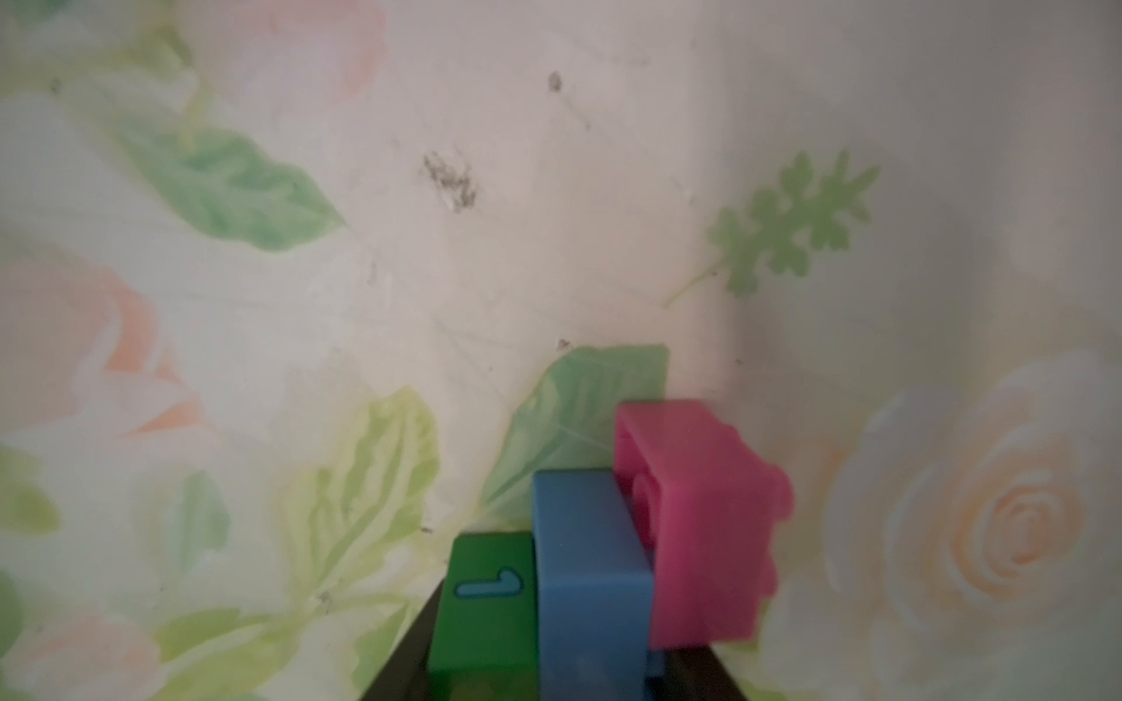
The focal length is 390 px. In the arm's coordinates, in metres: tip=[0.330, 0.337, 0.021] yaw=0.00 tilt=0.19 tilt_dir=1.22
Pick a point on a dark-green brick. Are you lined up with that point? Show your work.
Dark-green brick: at (486, 600)
Going straight down, the gripper lands at: (550, 553)
Gap right in the image ≈ -0.014 m
Gap up in the image ≈ 0.011 m (as if seen from straight overhead; perspective puts the point's pixel below the landing spot)
Image right, in the arm's axes = (cos(yaw), sin(yaw)) = (cos(0.00), sin(0.00)) = (1.000, 0.000)
Image up, in the arm's axes = (-sin(yaw), cos(yaw)) = (0.000, 1.000)
Move = gap right × image right + gap up × image up = -0.014 × (1.000, 0.000) + 0.011 × (0.000, 1.000) = (-0.014, 0.011) m
New position = tip + move = (0.330, 0.337) + (-0.014, 0.011) = (0.316, 0.348) m
Distance to move = √((-0.014)² + 0.011²) = 0.018 m
Lined up (within 0.02 m)? 0.018 < 0.02, so yes
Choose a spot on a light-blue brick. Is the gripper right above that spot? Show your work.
Light-blue brick: at (589, 576)
Going straight down, the gripper lands at: (550, 553)
Gap right in the image ≈ 0.005 m
Gap up in the image ≈ 0.026 m (as if seen from straight overhead; perspective puts the point's pixel below the landing spot)
Image right, in the arm's axes = (cos(yaw), sin(yaw)) = (cos(0.00), sin(0.00)) = (1.000, 0.000)
Image up, in the arm's axes = (-sin(yaw), cos(yaw)) = (0.000, 1.000)
Move = gap right × image right + gap up × image up = 0.005 × (1.000, 0.000) + 0.026 × (0.000, 1.000) = (0.005, 0.026) m
New position = tip + move = (0.330, 0.337) + (0.005, 0.026) = (0.335, 0.363) m
Distance to move = √(0.005² + 0.026²) = 0.026 m
Lined up (within 0.02 m)? 0.026 ≥ 0.02, so no
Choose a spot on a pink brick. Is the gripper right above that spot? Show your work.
Pink brick: at (698, 523)
Going straight down, the gripper lands at: (550, 553)
Gap right in the image ≈ 0.022 m
Gap up in the image ≈ 0.034 m
Image right, in the arm's axes = (cos(yaw), sin(yaw)) = (cos(0.00), sin(0.00)) = (1.000, 0.000)
Image up, in the arm's axes = (-sin(yaw), cos(yaw)) = (0.000, 1.000)
Move = gap right × image right + gap up × image up = 0.022 × (1.000, 0.000) + 0.034 × (0.000, 1.000) = (0.022, 0.034) m
New position = tip + move = (0.330, 0.337) + (0.022, 0.034) = (0.352, 0.371) m
Distance to move = √(0.022² + 0.034²) = 0.040 m
Lined up (within 0.02 m)? 0.040 ≥ 0.02, so no
